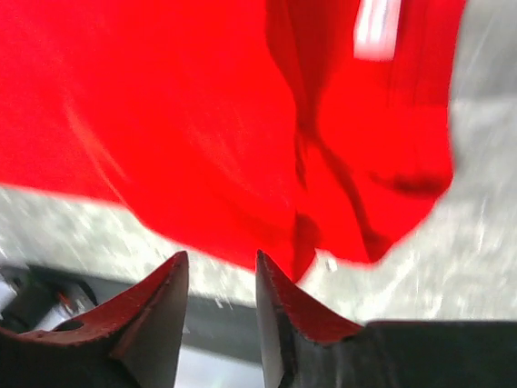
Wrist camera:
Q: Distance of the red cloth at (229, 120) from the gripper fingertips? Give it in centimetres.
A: 9.6
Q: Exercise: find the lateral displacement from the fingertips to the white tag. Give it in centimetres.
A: right 6.1
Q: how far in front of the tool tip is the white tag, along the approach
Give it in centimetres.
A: 6.7
